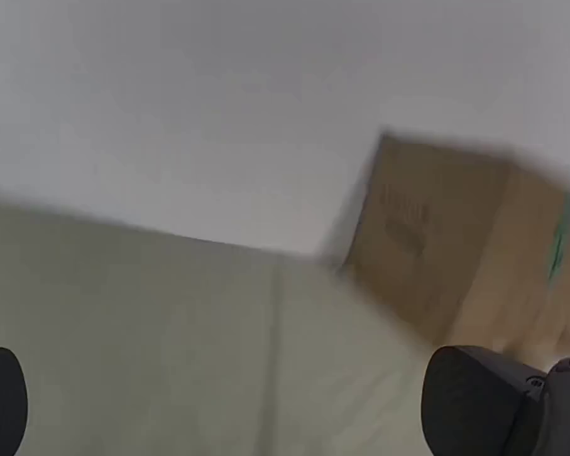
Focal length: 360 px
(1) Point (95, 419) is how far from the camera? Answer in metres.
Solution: 0.394 m
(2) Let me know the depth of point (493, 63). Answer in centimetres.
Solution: 117.8 cm
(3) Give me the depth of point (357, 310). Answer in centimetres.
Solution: 86.1 cm
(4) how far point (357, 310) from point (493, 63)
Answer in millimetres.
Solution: 1104 mm
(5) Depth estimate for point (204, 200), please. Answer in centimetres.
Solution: 111.9 cm
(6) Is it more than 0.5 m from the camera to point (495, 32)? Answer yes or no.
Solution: Yes
